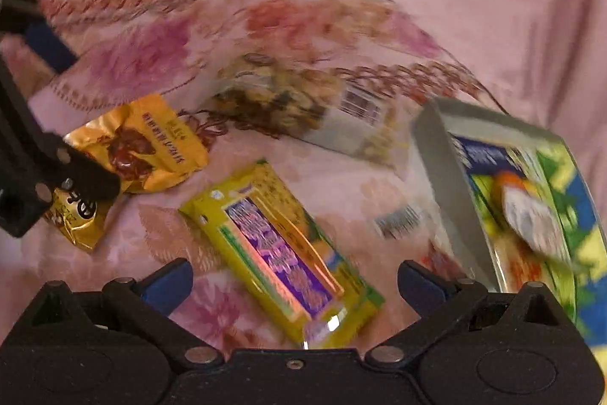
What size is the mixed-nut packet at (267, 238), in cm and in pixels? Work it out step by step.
Actual size ≈ 10.6 cm
Edges: (220, 182), (352, 337)
Size in pixels = √((352 − 220)² + (337 − 182)²) = 204 px
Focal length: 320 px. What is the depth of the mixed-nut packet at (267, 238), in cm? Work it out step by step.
Distance from the camera = focal length × actual size / size in pixels = 320 × 10.6 / 204 = 16.6 cm
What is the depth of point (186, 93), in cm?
19.6
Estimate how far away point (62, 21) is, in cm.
19.2
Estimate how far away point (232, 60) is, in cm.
19.3
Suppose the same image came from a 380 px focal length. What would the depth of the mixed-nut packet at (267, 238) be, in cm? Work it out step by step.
Distance from the camera = focal length × actual size / size in pixels = 380 × 10.6 / 204 = 19.7 cm
